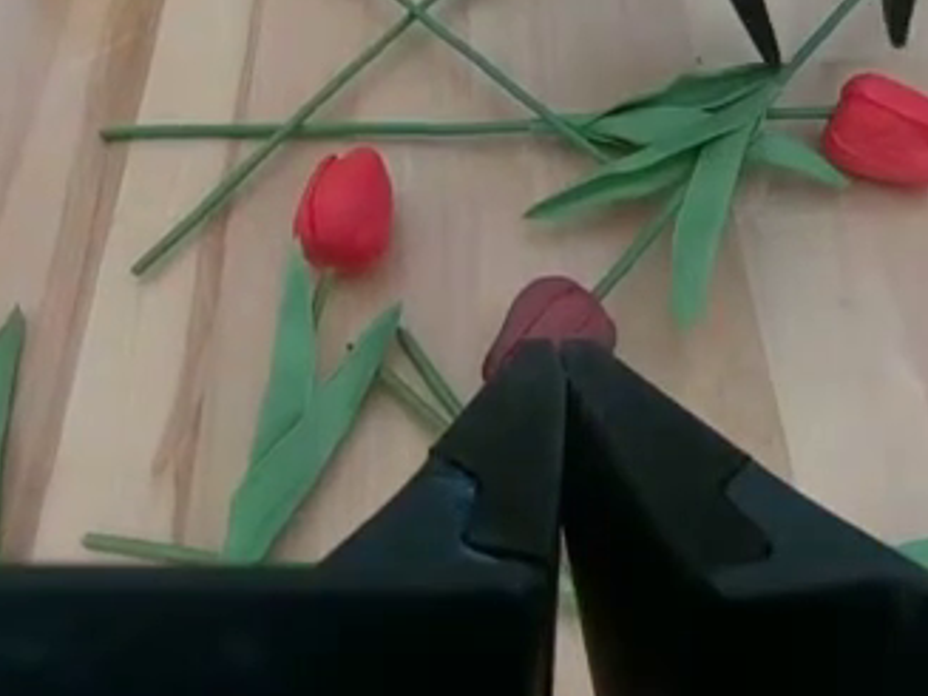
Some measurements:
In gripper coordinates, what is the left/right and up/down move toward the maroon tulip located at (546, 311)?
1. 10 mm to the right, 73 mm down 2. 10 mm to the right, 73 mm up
1
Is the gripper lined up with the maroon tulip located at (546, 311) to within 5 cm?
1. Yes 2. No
2
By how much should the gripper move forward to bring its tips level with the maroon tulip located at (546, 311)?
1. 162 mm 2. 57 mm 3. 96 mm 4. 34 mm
1
